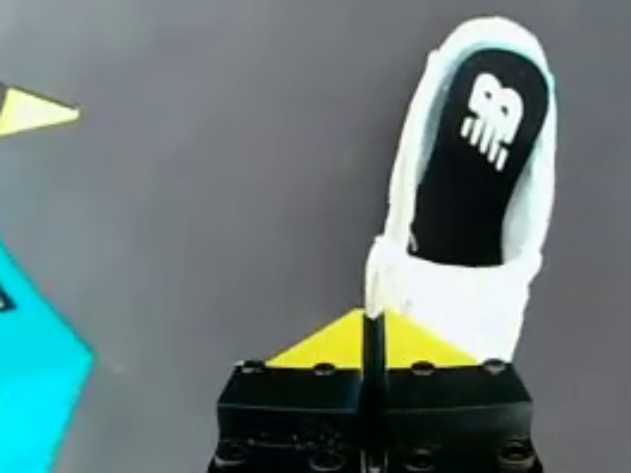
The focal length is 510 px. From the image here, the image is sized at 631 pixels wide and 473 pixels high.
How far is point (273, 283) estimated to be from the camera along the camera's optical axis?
1.336 ft

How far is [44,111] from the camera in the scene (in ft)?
0.636

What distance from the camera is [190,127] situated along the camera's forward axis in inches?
16.53

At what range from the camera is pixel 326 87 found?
382 mm

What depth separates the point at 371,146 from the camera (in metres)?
0.375

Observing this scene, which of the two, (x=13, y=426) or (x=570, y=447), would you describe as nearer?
(x=570, y=447)

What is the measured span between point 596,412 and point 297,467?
1.182ft

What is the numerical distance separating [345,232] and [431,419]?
1.015ft

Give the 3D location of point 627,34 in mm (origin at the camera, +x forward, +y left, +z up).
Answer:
(309, -238, 144)

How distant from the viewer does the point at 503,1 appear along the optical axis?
335 millimetres

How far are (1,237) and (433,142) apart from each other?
488 millimetres

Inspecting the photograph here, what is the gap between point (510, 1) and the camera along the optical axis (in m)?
0.334

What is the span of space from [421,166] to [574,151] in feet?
0.422

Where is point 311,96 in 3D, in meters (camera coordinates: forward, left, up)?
(0.386, 0.004, 0.109)

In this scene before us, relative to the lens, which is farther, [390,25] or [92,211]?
[92,211]

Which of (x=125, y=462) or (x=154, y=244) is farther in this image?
(x=125, y=462)

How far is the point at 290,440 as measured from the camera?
79 mm

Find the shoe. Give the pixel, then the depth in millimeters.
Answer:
(469,192), 303 millimeters
